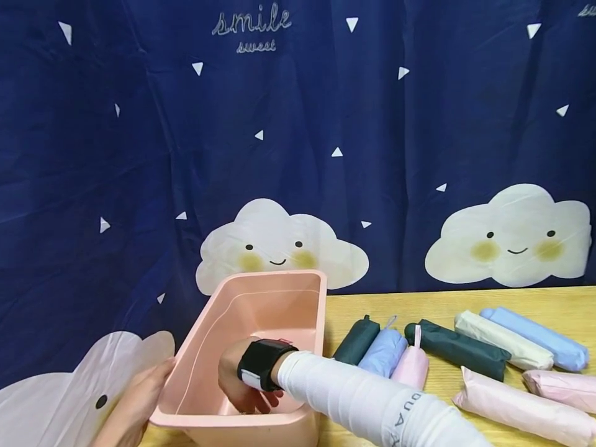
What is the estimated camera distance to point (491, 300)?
668 millimetres

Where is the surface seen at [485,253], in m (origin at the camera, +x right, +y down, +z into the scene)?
(0.459, 0.082, 0.686)

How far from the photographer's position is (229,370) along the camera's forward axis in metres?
0.411

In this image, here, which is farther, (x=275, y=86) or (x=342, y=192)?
(x=342, y=192)

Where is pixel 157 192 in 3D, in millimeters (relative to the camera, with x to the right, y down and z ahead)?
(-261, -65, 589)

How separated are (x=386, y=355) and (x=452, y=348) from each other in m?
0.125

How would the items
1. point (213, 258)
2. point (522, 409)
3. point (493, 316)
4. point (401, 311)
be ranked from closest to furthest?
point (522, 409)
point (493, 316)
point (401, 311)
point (213, 258)

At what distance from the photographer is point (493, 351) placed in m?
0.493

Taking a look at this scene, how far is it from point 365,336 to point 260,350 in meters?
0.290

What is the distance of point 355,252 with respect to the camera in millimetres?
729

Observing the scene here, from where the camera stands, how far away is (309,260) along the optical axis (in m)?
0.761

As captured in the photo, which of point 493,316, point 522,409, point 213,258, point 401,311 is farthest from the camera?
point 213,258

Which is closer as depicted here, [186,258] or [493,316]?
[493,316]

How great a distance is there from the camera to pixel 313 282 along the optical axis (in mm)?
610

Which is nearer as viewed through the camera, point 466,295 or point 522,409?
point 522,409

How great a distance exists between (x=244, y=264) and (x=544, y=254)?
748 millimetres

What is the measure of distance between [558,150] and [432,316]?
18.40 inches

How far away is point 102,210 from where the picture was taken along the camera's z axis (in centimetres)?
43.6

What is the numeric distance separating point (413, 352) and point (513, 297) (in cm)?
33.6

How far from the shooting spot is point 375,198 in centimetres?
66.8

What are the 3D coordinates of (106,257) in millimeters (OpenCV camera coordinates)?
(-263, 53, 442)

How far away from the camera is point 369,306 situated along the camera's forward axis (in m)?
0.724

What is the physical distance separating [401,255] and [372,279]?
4.24 inches
